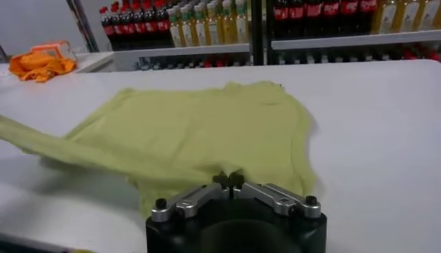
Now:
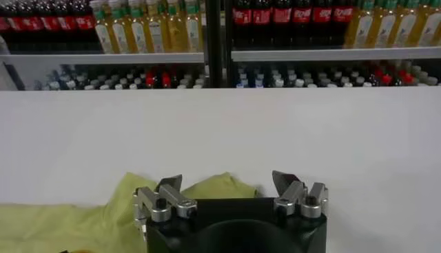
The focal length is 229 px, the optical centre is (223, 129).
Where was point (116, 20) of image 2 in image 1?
[184, 22]
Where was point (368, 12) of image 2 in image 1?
[392, 1]
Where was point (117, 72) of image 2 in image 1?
[181, 62]
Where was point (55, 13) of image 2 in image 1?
[144, 20]
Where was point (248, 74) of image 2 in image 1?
[286, 60]
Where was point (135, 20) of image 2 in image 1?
[198, 21]
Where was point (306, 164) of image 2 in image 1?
[298, 101]
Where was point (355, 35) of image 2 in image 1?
[380, 22]
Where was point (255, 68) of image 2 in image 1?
[292, 55]
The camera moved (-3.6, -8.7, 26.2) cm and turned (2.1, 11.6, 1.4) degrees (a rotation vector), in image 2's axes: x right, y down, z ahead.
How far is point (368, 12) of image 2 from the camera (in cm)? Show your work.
In image 1: (392, 1)
Lens distortion: small
Without the rotation = (392, 1) rotated by (-2.1, -11.6, -1.4) degrees = (324, 22)
Shift in x = 324 − 368 = -44 px
Pixels from centre = 324 − 223 = 101 px
Depth = (focal length × move right − pixels from centre × move ahead) / shift = (229 × (-3.6) − 101 × 26.2) / (-44) = (-824.4 − 2646.2) / (-44) = -3470.6 / (-44) = 78.9 cm
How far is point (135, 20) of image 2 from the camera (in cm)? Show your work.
In image 1: (198, 21)
Lens distortion: small
Without the rotation = (198, 21) rotated by (-2.1, -11.6, -1.4) degrees = (148, 28)
Shift in x = 148 − 135 = 13 px
Pixels from centre = 148 − 223 = -75 px
Depth = (focal length × move right − pixels from centre × move ahead) / shift = (229 × (-3.6) − (-75) × 26.2) / 13 = (-824.4 − (-1965)) / 13 = 1140.6 / 13 = 87.7 cm
